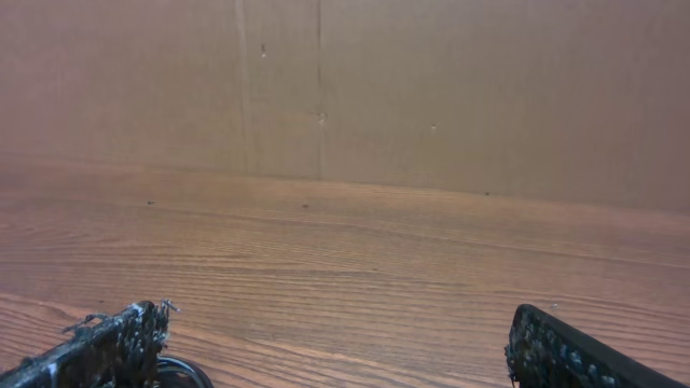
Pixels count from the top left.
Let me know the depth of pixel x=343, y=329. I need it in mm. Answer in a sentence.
The depth of pixel x=343, y=329 is 330 mm.
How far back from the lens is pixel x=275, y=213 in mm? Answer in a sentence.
From where the picture was taken, pixel x=275, y=213 is about 536 mm away.
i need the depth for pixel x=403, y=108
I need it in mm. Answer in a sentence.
The distance between the lens and pixel x=403, y=108 is 579 mm.
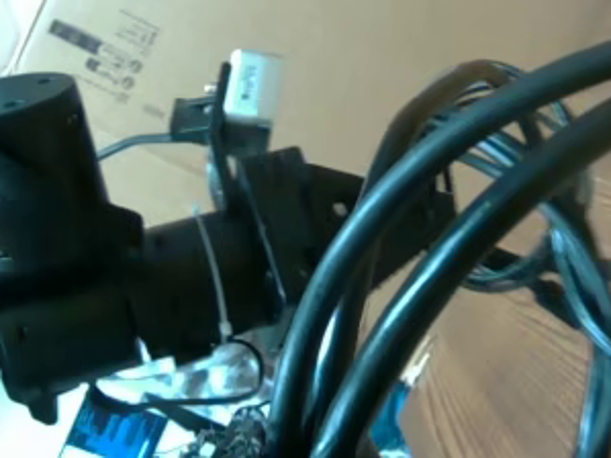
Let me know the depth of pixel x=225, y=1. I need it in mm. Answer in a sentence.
The depth of pixel x=225, y=1 is 875 mm.
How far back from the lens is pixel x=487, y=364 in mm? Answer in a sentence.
From where the picture was taken, pixel x=487, y=364 is about 797 mm away.
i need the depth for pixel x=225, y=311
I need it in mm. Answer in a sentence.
The distance between the lens and pixel x=225, y=311 is 271 mm.
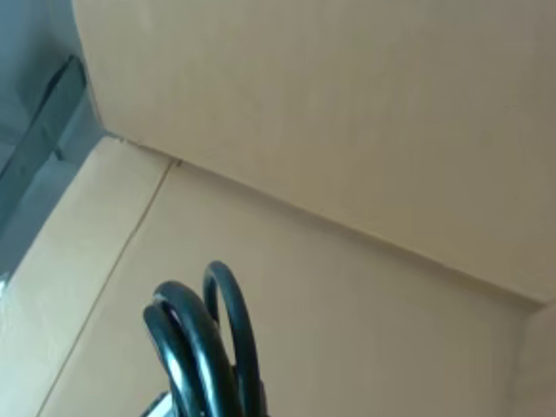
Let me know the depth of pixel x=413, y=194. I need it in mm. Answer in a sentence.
The depth of pixel x=413, y=194 is 875 mm.
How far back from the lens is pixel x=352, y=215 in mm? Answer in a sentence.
From where the picture was taken, pixel x=352, y=215 is about 1000 mm away.
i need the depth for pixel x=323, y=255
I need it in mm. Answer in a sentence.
The distance between the lens and pixel x=323, y=255 is 1073 mm.
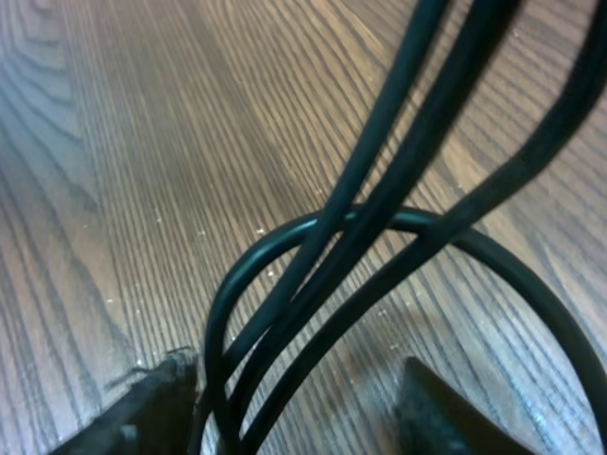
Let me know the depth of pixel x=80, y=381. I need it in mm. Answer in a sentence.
The depth of pixel x=80, y=381 is 170 mm.
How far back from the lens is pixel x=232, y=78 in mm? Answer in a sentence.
From where the picture was taken, pixel x=232, y=78 is about 221 mm away.
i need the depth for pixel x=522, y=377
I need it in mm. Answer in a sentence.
The distance between the lens and pixel x=522, y=377 is 137 mm.
